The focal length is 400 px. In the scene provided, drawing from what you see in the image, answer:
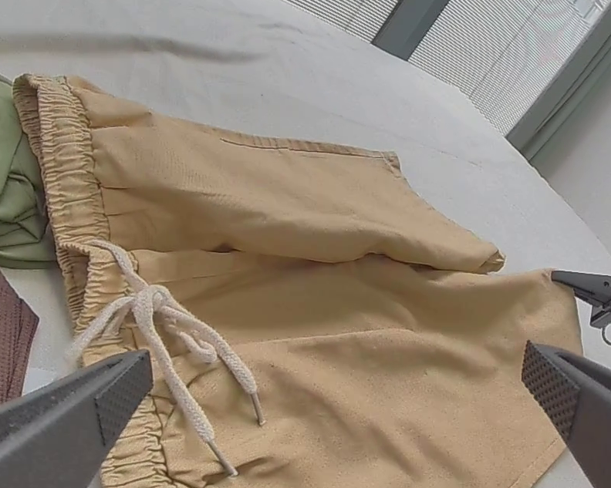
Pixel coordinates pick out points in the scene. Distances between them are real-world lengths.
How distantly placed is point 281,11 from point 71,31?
680 millimetres

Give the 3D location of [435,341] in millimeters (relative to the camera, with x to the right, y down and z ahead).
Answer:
(106, 83, 324)

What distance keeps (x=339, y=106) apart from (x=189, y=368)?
52.2 centimetres

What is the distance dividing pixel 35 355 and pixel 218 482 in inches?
4.23

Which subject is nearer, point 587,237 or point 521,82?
point 587,237

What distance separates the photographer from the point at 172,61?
42.8cm

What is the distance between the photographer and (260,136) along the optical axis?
1.369 feet

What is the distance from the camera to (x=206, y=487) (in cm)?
17.7

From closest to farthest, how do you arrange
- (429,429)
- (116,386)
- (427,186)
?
(116,386) → (429,429) → (427,186)

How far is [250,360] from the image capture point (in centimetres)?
22.7

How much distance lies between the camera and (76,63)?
1.081 ft

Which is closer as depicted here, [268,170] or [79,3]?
[268,170]

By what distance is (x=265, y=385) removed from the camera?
22.7 centimetres

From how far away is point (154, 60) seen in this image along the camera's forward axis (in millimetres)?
407

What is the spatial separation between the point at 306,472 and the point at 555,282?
357mm

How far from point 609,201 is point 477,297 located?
1875mm

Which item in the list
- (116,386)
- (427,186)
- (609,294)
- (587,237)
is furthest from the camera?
(587,237)

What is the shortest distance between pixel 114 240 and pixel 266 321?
108 millimetres

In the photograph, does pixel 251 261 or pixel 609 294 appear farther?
pixel 609 294

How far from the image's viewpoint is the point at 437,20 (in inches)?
51.00

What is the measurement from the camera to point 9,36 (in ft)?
0.940

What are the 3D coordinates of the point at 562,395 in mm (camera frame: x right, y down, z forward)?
(56, 36, 79)

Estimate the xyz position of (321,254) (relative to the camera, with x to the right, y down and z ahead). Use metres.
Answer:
(0.011, 0.008, 0.280)
